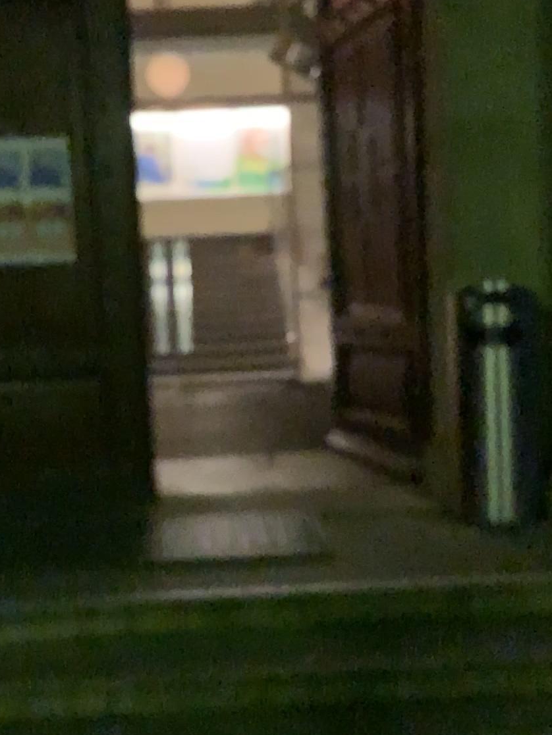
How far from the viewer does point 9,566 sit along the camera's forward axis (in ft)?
13.9

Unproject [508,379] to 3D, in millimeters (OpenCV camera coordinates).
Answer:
(1016, 49, 4740)

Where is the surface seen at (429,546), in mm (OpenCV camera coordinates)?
(622, 727, 4402)

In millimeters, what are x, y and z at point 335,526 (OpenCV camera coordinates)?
(255, 686, 4645)

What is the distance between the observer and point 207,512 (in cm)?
485

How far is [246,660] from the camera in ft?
12.1

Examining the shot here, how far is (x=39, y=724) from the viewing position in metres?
3.44

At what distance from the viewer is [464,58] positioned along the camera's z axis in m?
4.94

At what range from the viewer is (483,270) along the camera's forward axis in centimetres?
503

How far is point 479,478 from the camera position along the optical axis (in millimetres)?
4684

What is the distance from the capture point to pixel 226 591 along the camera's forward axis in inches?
158

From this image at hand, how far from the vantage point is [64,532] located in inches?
182
